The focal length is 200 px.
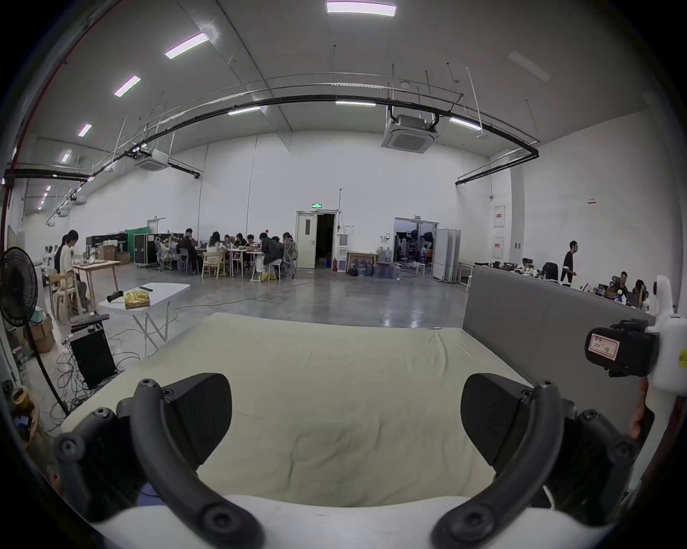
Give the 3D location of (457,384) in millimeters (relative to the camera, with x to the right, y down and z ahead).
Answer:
(522, 499, 752)

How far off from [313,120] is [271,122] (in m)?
1.724

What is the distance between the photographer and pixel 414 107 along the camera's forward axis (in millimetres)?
2621

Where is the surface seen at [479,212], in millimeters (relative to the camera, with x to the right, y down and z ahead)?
(5312, -2449, 6611)

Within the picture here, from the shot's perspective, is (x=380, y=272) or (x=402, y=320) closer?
(x=402, y=320)

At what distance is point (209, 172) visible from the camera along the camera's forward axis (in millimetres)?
6474

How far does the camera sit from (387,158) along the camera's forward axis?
21.120 ft

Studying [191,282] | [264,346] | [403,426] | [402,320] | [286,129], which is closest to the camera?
[403,426]

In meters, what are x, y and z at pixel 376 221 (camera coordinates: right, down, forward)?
(1.126, -1.868, 6.846)

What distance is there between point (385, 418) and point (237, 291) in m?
3.915

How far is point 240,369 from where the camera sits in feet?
2.606

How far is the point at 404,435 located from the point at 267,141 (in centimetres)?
867.1

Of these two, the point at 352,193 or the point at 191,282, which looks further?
the point at 352,193

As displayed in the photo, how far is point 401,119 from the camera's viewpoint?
2.956 metres

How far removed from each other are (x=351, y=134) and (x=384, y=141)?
3.588 metres

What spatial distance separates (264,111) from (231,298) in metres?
4.863

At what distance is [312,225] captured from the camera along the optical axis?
7.001 meters

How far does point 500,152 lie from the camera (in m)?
5.285

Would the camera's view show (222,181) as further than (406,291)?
Yes

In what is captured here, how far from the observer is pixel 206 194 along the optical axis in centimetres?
661.5

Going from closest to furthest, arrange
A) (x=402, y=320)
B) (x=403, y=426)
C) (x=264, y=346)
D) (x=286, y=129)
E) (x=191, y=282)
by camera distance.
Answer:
(x=403, y=426), (x=264, y=346), (x=402, y=320), (x=191, y=282), (x=286, y=129)

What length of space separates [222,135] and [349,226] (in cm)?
633.7

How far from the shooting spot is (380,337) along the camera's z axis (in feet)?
4.094
